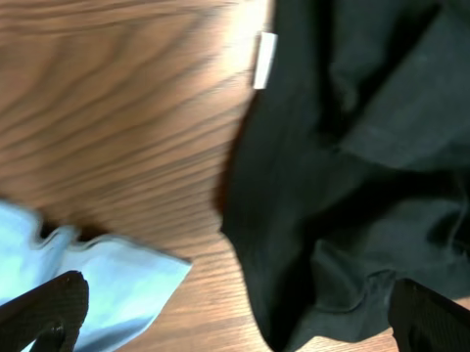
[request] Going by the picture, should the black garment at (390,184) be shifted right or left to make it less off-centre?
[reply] Left
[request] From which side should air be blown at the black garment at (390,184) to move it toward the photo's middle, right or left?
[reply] Right
